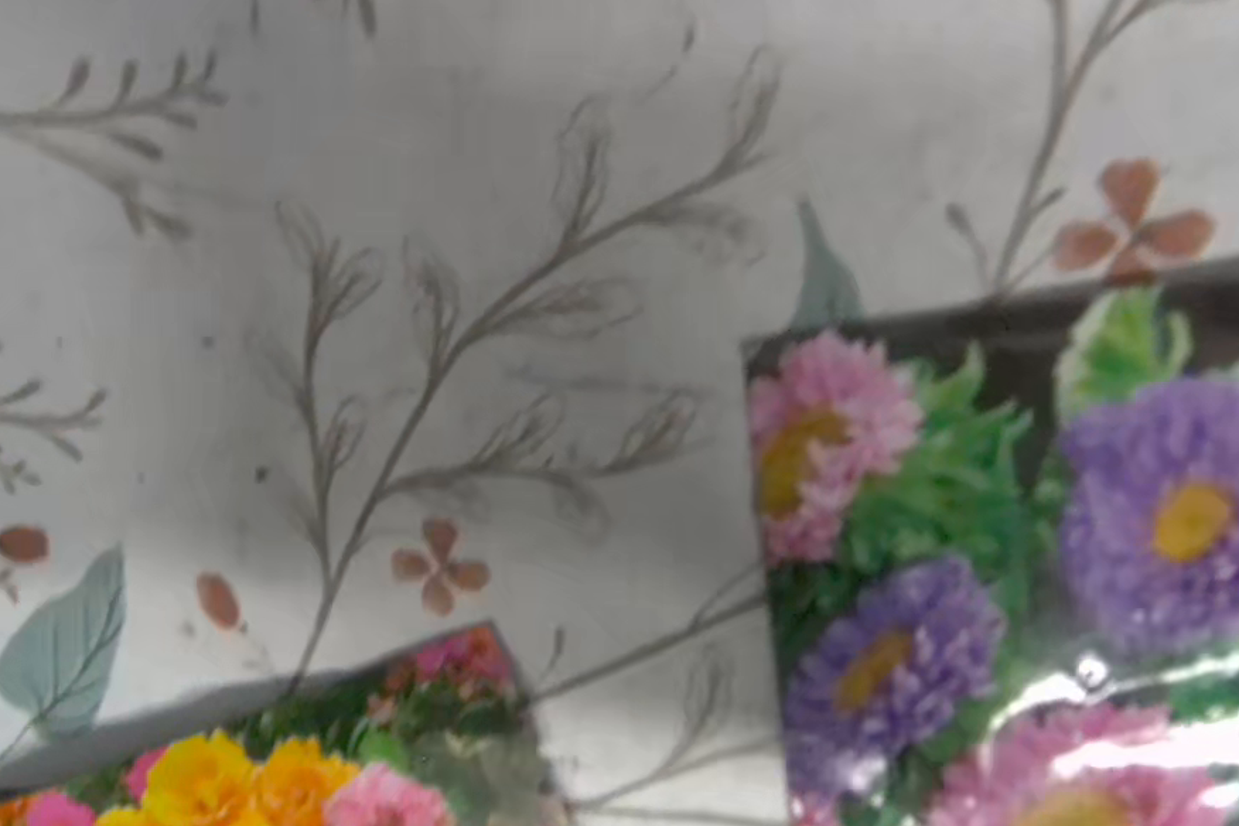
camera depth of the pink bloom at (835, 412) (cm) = 11.1
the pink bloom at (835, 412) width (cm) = 1.8
